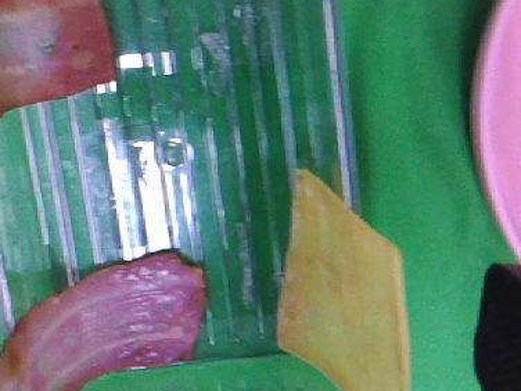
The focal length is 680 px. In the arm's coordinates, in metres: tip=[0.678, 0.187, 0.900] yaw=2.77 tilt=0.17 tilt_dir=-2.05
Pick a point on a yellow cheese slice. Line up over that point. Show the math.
Yellow cheese slice: pixel (347, 320)
Spot straight below the gripper: (204, 135)
Gap right in the picture ≈ 0.054 m
Gap up in the picture ≈ -0.062 m
Picture right, in the arm's axes = (cos(yaw), sin(yaw)) = (cos(2.77), sin(2.77)) = (-0.932, 0.363)
Picture up, in the arm's axes = (-sin(yaw), cos(yaw)) = (-0.363, -0.932)
Move = gap right * picture right + gap up * picture up = 0.054 * (-0.932, 0.363) + (-0.062) * (-0.363, -0.932) = (-0.028, 0.077) m
Target = tip + move = (0.678, 0.187) + (-0.028, 0.077) = (0.650, 0.264) m
Length of the move = sqrt((-0.028)^2 + 0.077^2) = 0.082 m
Lined up before the move (within 0.02 m)? 0.082 >= 0.02, so no
